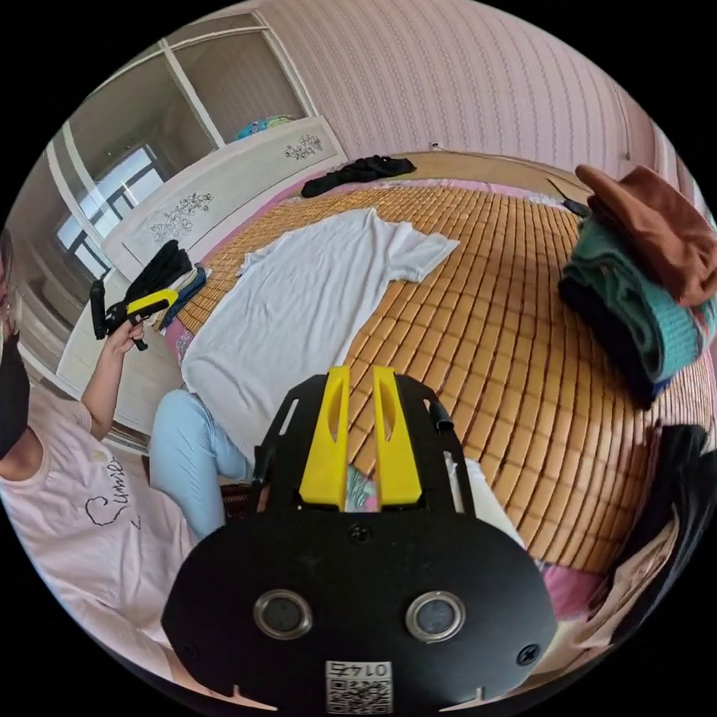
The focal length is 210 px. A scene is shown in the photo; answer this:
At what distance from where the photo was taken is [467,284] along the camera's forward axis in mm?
304

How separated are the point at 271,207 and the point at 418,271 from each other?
1.248 metres

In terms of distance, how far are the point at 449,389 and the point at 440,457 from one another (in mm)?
182

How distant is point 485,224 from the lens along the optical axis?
0.384m

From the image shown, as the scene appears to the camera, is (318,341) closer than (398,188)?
Yes

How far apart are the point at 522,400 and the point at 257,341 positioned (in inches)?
16.78

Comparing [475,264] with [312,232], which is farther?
[312,232]

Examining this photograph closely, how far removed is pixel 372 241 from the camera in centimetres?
44.9

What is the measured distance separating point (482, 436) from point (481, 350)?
4.22 inches

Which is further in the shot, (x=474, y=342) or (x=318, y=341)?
(x=318, y=341)

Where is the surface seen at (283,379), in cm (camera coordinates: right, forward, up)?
(-11.5, 31.1, -3.2)

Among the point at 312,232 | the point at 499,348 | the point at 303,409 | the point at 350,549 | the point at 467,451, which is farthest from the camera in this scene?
the point at 312,232

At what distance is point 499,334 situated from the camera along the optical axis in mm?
248

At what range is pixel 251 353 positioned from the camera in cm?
36.5

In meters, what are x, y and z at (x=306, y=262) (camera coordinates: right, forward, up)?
(-0.125, 0.475, 0.230)

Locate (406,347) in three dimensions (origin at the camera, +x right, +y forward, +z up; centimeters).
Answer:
(6.3, 27.5, 1.4)

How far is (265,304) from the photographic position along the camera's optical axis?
42.8 cm

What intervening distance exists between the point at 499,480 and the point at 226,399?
0.418 meters

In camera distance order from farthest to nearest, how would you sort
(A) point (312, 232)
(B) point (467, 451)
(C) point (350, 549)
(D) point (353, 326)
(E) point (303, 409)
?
(A) point (312, 232)
(D) point (353, 326)
(B) point (467, 451)
(E) point (303, 409)
(C) point (350, 549)

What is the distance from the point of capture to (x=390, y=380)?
0.104m

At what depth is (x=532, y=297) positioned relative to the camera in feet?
0.853

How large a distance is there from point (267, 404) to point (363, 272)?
29.0 cm

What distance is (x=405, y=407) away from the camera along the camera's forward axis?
0.087m
